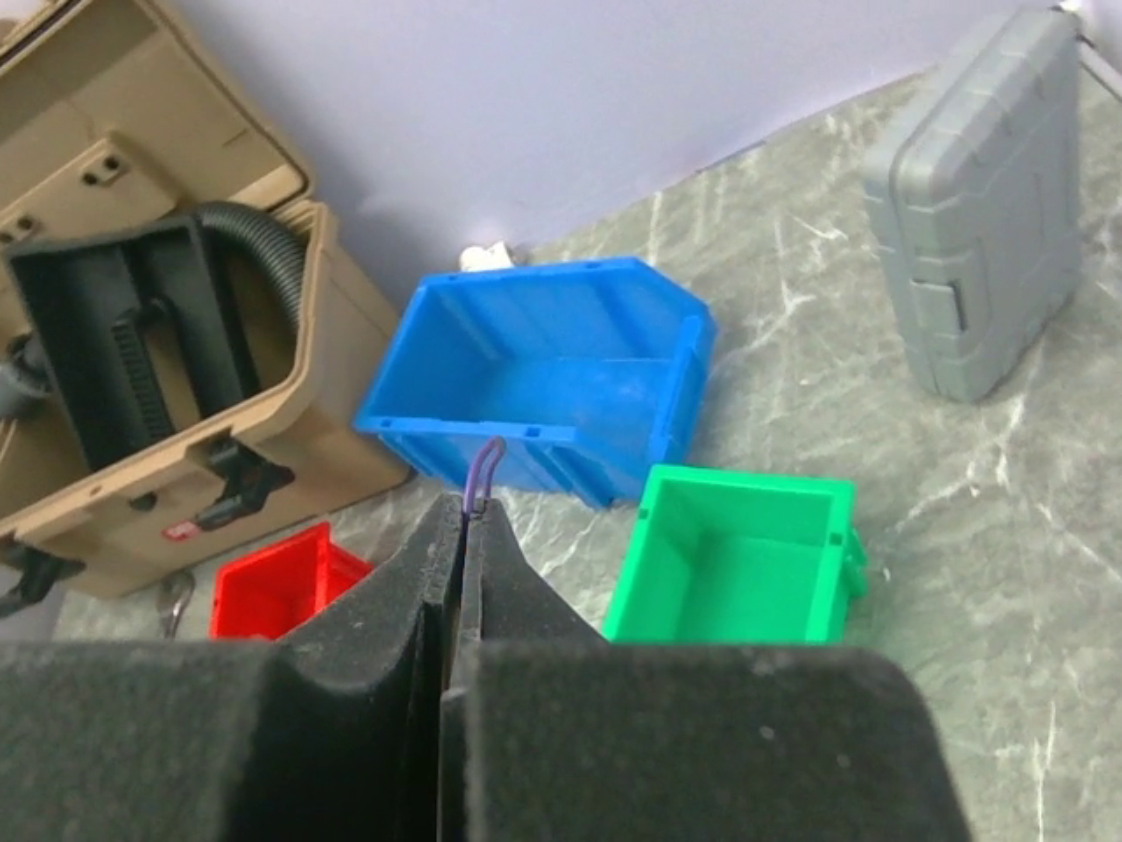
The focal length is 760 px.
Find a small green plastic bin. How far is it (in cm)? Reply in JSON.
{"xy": [742, 570], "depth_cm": 49.3}
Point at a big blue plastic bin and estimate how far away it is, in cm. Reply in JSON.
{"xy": [546, 355], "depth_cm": 68.1}
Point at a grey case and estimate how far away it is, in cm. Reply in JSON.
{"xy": [975, 156], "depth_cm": 34.9}
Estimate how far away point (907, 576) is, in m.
0.446
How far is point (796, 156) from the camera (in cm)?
66.9
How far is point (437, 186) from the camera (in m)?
0.741
